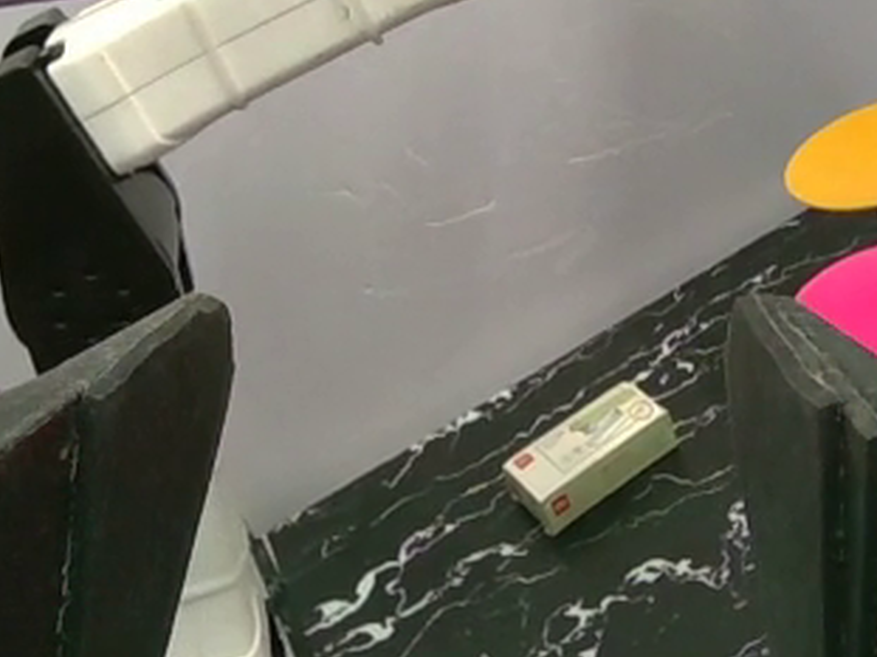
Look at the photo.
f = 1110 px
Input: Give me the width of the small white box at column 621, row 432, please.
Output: 5.7 cm.
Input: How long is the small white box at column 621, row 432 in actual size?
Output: 11.5 cm.
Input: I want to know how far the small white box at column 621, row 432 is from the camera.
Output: 76.9 cm.
